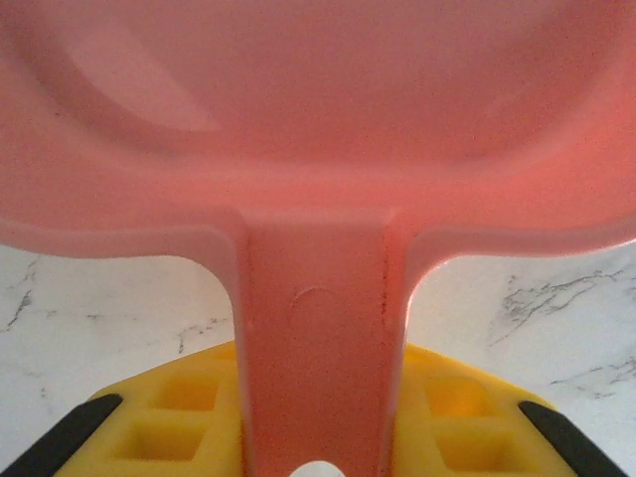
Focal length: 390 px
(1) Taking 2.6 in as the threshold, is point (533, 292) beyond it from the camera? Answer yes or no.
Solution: Yes
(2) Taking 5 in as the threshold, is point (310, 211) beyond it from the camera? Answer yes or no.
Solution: No
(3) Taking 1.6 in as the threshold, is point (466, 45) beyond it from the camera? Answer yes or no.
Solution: Yes
